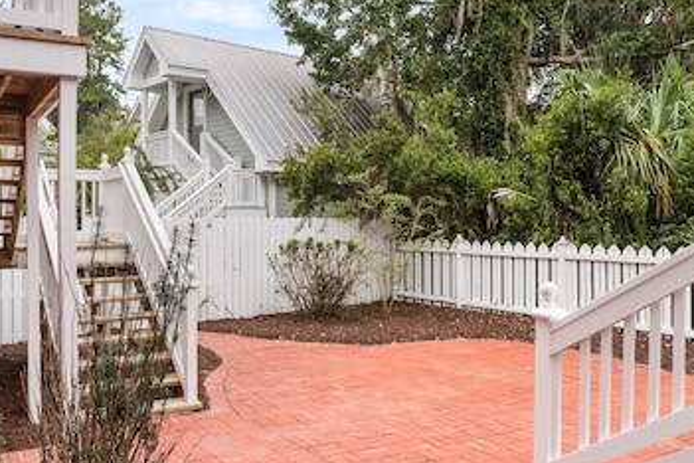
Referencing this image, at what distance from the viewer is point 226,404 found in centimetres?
571

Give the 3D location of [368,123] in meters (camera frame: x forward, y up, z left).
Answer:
(16.01, 2.47, -0.48)

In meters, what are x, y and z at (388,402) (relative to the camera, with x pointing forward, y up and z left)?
(5.82, -1.42, -0.34)

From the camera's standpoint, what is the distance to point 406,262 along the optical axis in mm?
11393

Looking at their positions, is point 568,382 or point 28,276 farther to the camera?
point 568,382

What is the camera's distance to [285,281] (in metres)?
10.6

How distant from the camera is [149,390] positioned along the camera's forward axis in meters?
2.95

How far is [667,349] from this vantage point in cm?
796

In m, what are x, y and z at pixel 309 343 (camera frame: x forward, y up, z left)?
(8.52, -1.37, 0.47)

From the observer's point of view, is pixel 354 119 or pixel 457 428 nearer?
pixel 457 428

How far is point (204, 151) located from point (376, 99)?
14.5 ft

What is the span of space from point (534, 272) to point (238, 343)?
413 cm

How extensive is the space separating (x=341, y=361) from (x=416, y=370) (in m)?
0.90

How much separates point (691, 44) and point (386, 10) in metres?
5.77

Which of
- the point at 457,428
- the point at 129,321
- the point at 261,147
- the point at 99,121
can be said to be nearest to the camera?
the point at 129,321

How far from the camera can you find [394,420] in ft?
17.4

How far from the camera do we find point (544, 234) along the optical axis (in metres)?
9.87

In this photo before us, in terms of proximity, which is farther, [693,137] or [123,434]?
[693,137]

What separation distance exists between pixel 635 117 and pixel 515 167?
73.3 inches

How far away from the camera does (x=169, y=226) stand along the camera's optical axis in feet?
34.0

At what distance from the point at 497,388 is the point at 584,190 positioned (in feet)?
15.1

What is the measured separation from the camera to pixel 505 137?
12.9 meters

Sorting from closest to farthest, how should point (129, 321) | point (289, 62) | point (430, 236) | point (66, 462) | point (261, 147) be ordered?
1. point (66, 462)
2. point (129, 321)
3. point (430, 236)
4. point (261, 147)
5. point (289, 62)
